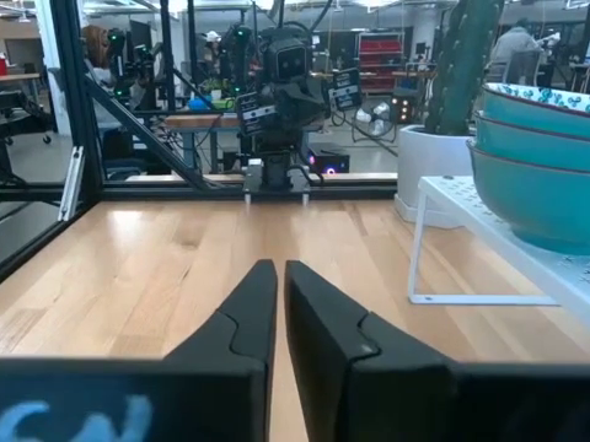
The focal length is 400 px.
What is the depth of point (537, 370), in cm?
3.6
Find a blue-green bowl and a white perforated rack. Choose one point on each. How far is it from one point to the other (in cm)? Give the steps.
Blue-green bowl: at (537, 146), depth ≈ 21.4 cm
White perforated rack: at (586, 283), depth ≈ 21.1 cm
Gap across the image ≈ 7.7 cm
Depth gap = 21.4 - 21.1 = 0.3 cm
Total distance = √(gap across the image² + depth gap²) = √(7.7² + 0.3²) = 7.7 cm
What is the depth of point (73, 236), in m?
0.694
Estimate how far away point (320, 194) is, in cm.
82.2
